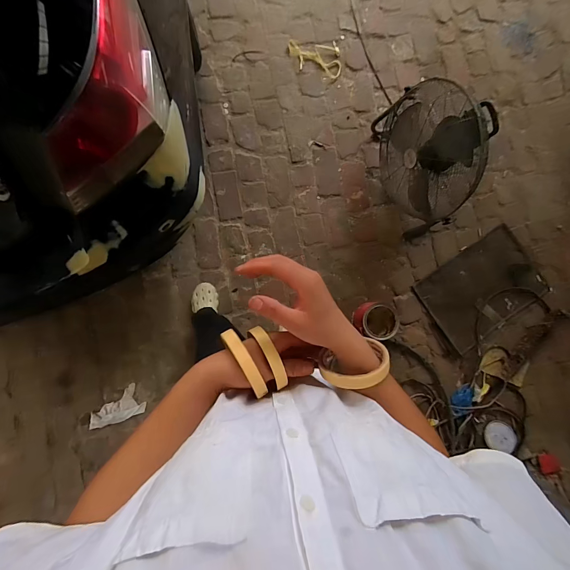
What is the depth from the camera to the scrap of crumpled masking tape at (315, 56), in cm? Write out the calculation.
Edges: (288, 54), (340, 54)
Real size across the line of sight: about 24.6 cm
Size in the image = 340 - 288 = 52 px
Focal length: about 320 px
Distance from the camera = focal length * real size / size in the image = 320 * 24.6 / 52 = 151.4 cm
